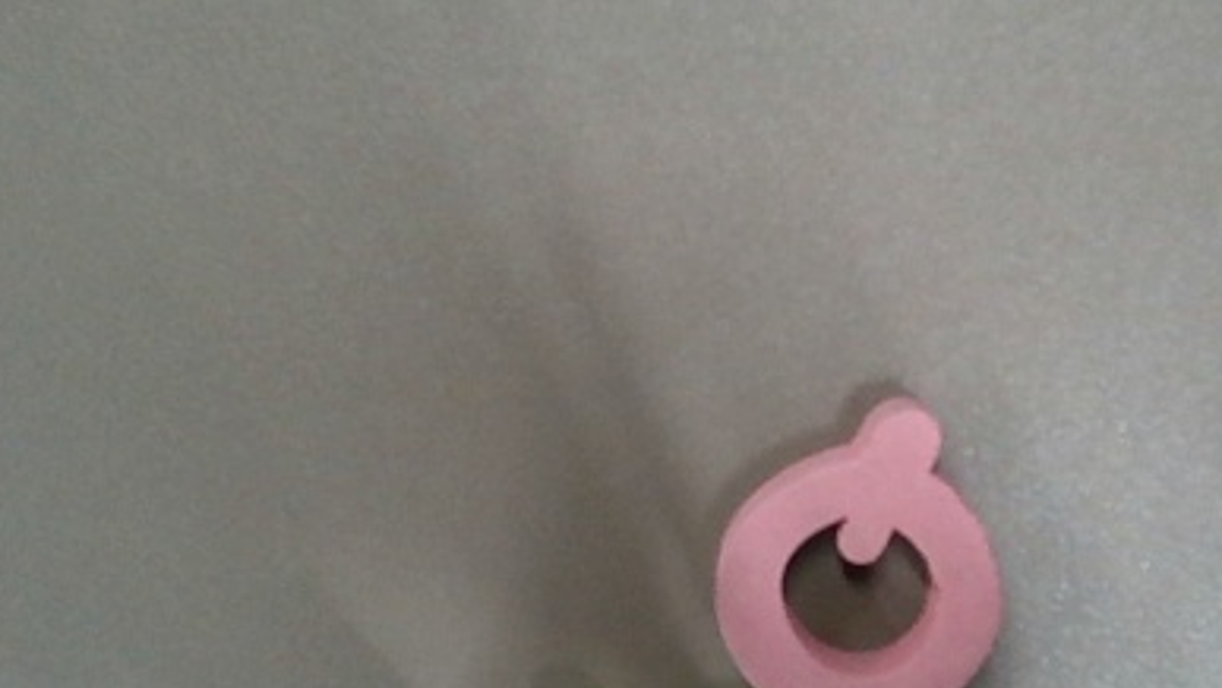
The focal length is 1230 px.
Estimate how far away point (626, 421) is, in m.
0.145
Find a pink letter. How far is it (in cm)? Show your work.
Pixel: (876, 490)
Opposite edges: (744, 669), (970, 514)
Size in pixels = sqrt((970 - 744)^2 + (669 - 514)^2) = 274 px
Physical size: about 3.1 cm
Distance from the camera = focal length * physical size / size in pixels = 1230 * 3.1 / 274 = 13.9 cm
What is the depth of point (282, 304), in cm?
14.4
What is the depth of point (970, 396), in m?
0.143
